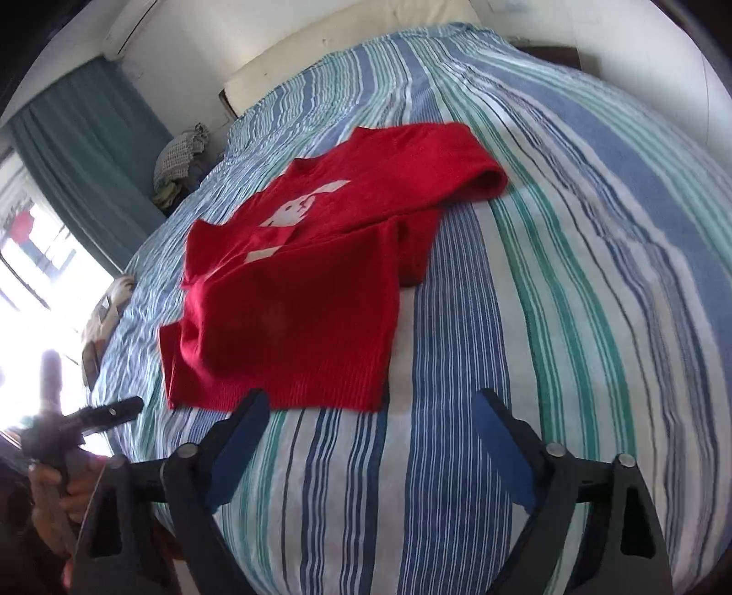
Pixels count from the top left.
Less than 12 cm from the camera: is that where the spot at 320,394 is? No
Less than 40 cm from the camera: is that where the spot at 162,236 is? No
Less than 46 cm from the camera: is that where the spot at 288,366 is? Yes
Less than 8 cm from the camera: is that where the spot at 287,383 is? No
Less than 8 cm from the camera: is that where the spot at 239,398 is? No
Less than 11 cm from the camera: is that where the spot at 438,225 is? No
